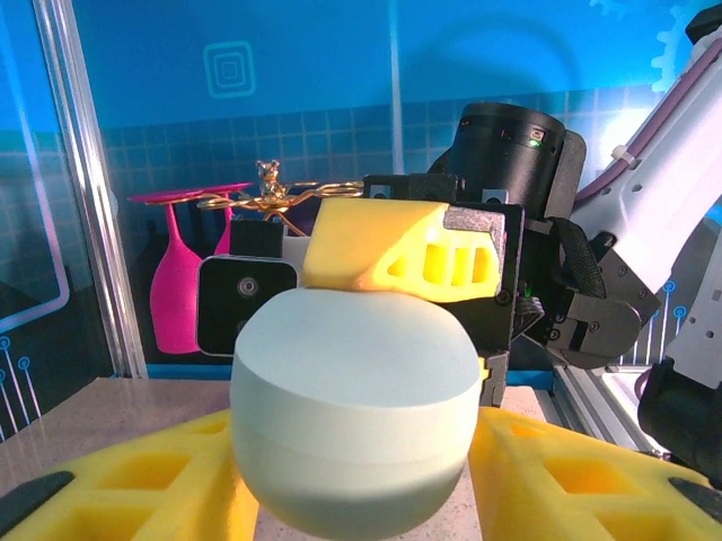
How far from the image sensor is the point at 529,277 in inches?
9.98

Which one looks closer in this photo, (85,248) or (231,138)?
(231,138)

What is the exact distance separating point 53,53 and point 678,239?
2.671 feet

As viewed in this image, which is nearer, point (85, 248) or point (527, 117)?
point (527, 117)

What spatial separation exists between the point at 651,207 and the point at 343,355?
256 millimetres

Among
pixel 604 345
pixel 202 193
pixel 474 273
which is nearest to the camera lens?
pixel 474 273

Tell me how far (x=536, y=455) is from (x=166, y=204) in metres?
0.46

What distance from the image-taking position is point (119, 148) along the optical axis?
709 millimetres

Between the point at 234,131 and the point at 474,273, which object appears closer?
the point at 474,273

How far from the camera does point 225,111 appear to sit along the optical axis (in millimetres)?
664

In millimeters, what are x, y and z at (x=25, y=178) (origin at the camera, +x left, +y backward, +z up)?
(478, -619, 130)

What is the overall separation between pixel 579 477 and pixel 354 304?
4.8 centimetres

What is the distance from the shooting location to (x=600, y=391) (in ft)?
1.96

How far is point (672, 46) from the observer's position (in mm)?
555

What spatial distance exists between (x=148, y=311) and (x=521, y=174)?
0.73m

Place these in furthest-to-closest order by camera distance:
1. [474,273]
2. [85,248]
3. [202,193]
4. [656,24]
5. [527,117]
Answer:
[85,248], [656,24], [202,193], [527,117], [474,273]

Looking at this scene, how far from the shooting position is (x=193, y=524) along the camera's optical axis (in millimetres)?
62

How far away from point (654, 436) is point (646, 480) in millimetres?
363

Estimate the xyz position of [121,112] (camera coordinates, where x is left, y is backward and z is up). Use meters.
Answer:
(0.381, -0.692, 0.251)

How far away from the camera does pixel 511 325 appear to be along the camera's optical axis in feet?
0.49

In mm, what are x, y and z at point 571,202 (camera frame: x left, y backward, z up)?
(-118, -246, 38)

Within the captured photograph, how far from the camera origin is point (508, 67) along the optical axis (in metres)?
0.59

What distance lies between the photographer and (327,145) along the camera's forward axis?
25.70 inches
